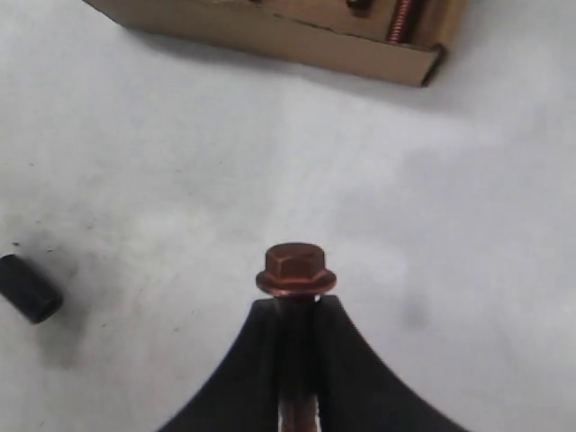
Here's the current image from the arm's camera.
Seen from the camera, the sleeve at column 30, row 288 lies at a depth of 0.24 metres.
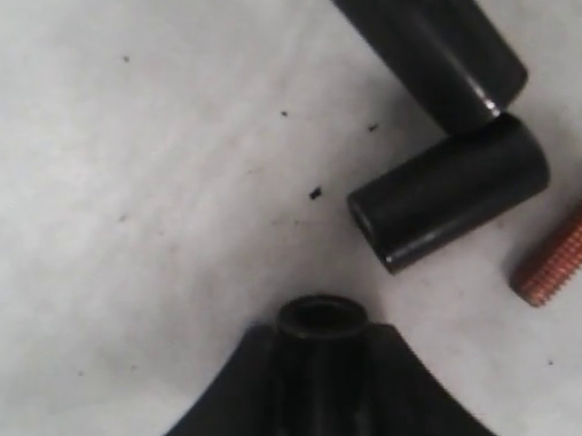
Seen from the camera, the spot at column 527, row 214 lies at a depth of 0.12 metres.
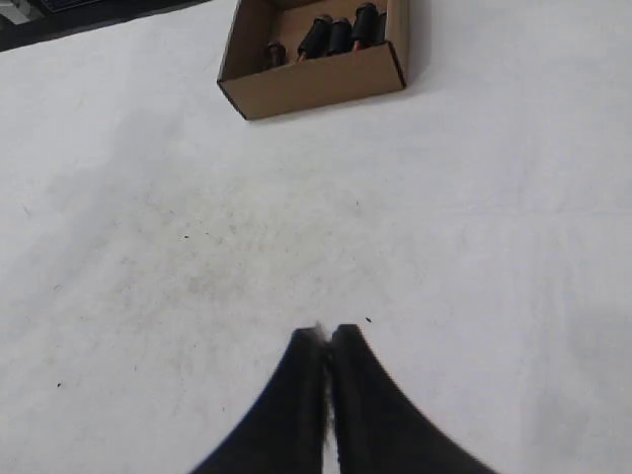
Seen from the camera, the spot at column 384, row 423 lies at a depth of 0.08 metres.
